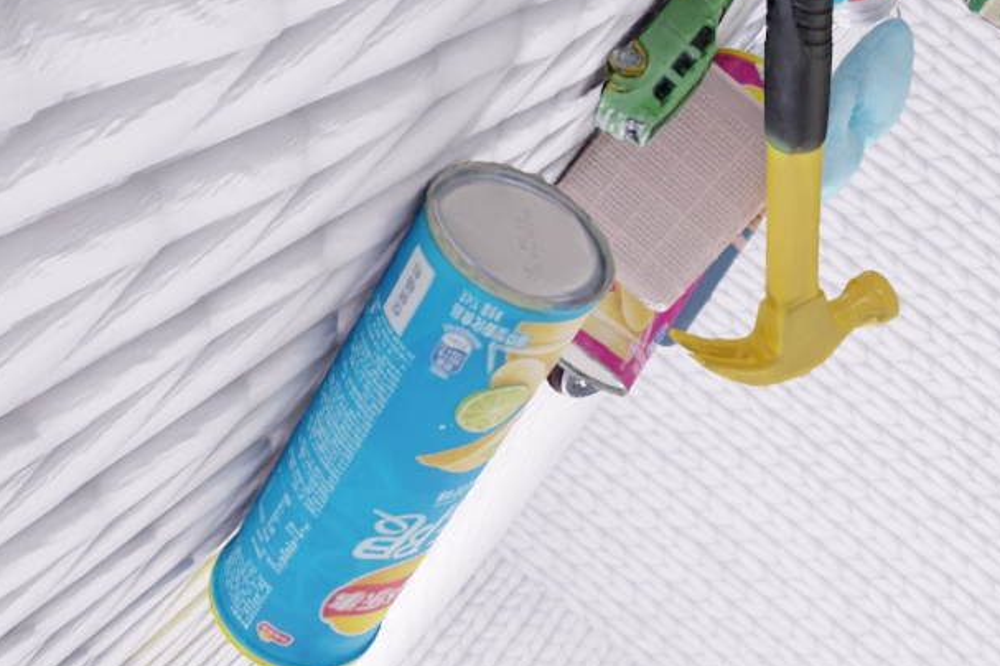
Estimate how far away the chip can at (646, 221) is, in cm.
89.8
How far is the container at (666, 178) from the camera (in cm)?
76.3
